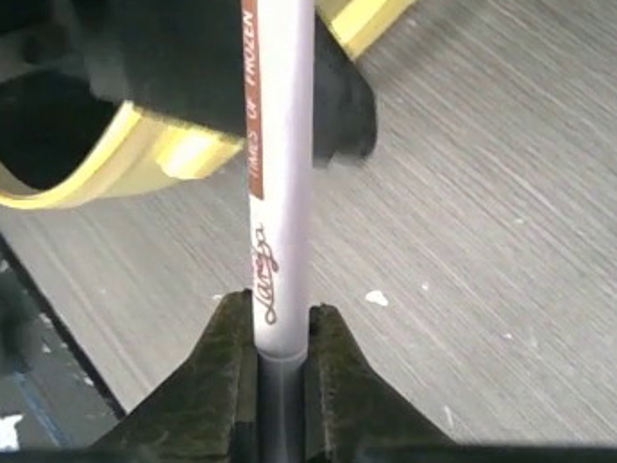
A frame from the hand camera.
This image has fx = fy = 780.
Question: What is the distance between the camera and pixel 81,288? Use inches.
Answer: 20.2 in.

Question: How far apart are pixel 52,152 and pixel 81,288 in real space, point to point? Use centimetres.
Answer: 15.2 cm.

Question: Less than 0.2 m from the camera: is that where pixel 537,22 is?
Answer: No.

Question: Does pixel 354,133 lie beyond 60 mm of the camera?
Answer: Yes.

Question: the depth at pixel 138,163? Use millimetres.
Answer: 332 mm.

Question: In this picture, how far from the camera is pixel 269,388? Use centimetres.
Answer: 9.8 cm.

